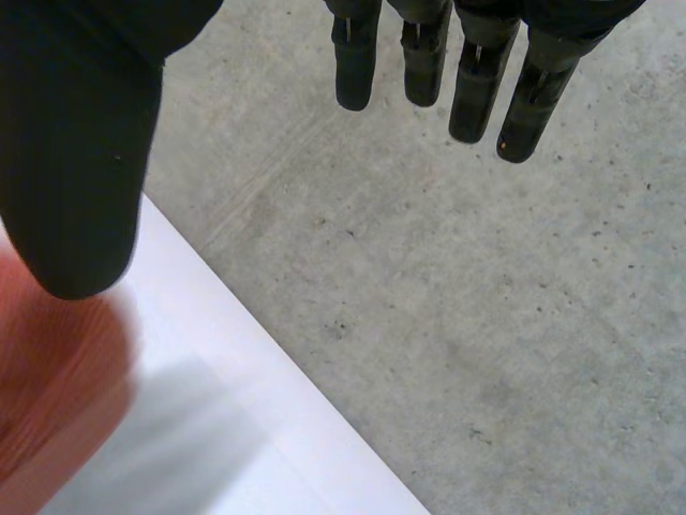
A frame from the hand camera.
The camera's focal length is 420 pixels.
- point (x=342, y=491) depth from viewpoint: 16 in
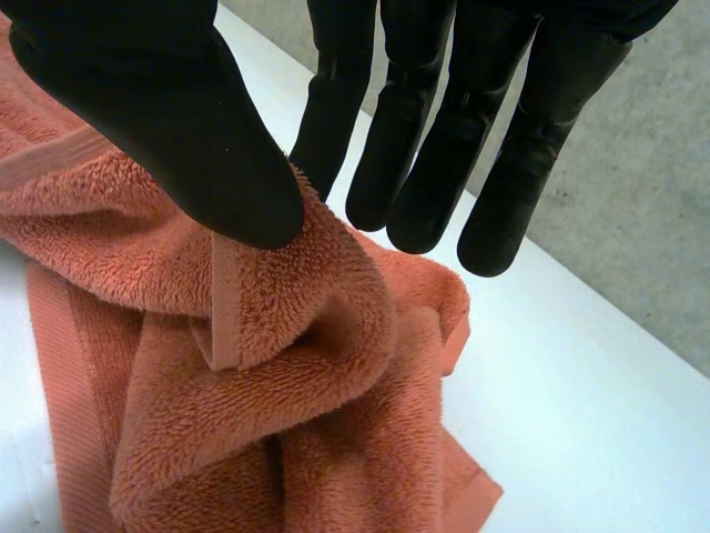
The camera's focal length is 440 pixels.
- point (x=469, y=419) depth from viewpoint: 14 in
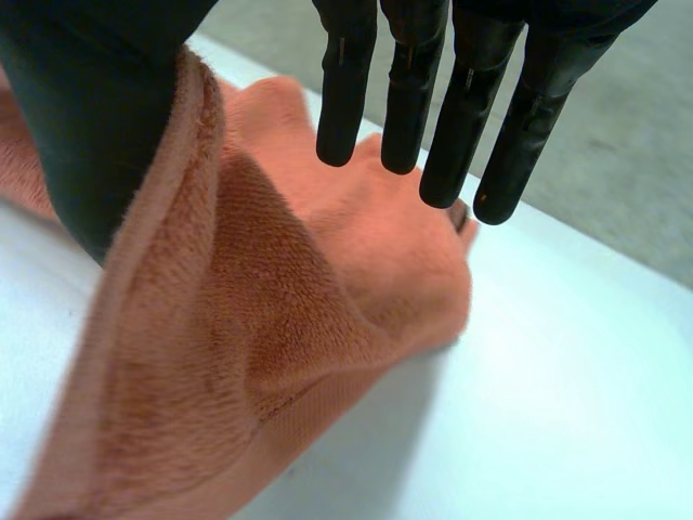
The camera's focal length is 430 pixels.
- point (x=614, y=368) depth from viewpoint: 15 in
